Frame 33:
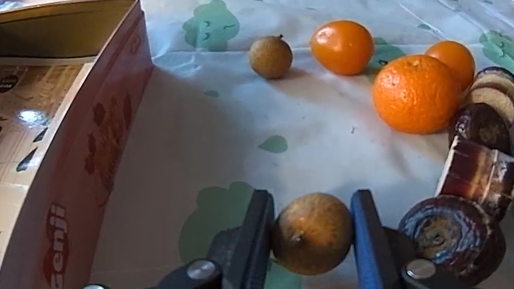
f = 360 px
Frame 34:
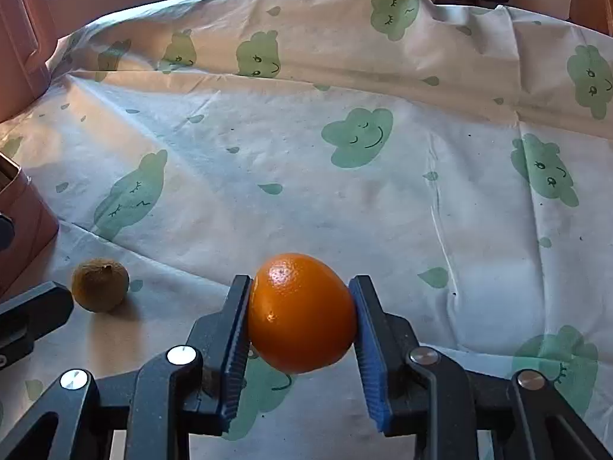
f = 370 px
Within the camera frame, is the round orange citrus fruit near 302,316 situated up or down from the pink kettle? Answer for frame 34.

Down.

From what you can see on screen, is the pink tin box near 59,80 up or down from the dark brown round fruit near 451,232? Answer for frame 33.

Up.

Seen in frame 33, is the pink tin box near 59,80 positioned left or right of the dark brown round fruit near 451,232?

Left.

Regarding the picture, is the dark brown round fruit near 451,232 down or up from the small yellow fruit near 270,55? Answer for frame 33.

Down.

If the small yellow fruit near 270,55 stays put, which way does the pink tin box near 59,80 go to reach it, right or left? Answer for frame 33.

Right.

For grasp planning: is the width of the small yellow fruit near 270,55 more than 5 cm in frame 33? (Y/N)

N.

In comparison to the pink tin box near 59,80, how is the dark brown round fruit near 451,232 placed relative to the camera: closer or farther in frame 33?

Closer.

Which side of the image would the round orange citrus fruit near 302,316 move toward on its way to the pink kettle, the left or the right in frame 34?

Left.

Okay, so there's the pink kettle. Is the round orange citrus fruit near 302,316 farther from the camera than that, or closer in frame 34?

Closer.

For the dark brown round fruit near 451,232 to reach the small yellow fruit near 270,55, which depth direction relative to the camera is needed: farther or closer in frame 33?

Farther.

